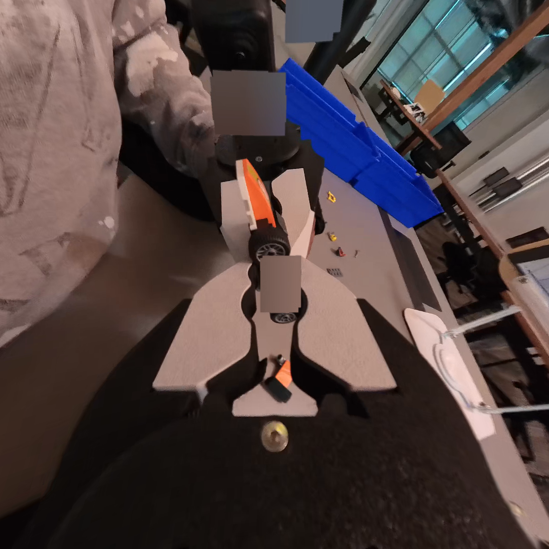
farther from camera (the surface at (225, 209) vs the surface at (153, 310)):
The surface at (153, 310).
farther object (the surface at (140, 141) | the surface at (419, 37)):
The surface at (419, 37).
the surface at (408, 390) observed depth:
62 mm.
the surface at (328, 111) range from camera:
677 mm.
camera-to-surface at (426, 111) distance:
2719 mm.
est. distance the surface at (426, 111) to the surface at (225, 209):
3655 mm.
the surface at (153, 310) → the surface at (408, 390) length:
206 mm.
